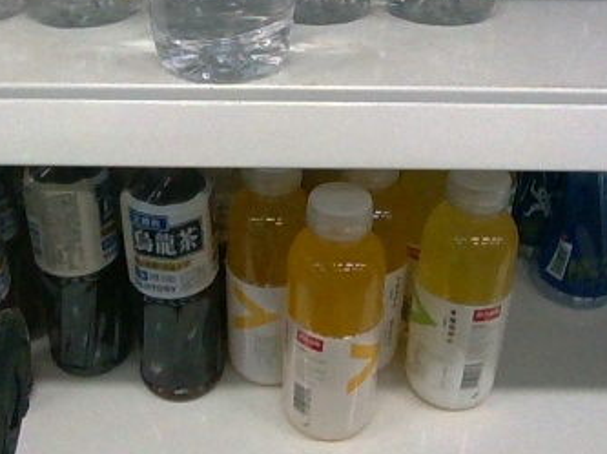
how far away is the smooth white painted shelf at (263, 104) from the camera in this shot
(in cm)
It's roughly 30.8 cm from the lens.
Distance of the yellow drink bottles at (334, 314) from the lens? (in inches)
Around 17.9 in.
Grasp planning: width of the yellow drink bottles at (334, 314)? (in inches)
Around 2.4 in, I'd say.
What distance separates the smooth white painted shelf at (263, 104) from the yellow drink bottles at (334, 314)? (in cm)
About 19.5 cm, straight-line.
